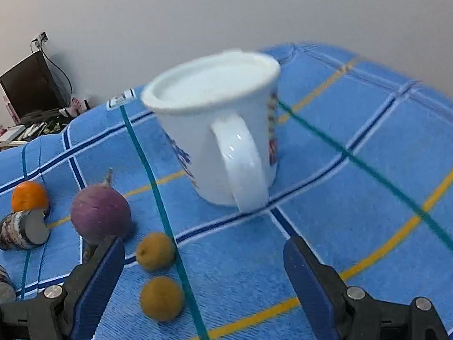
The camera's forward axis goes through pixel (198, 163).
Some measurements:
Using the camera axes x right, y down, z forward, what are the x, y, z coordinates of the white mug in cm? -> (0.7, -3.7, 14.2)
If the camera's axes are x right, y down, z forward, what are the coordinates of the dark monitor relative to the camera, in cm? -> (-127.0, -61.9, 151.5)
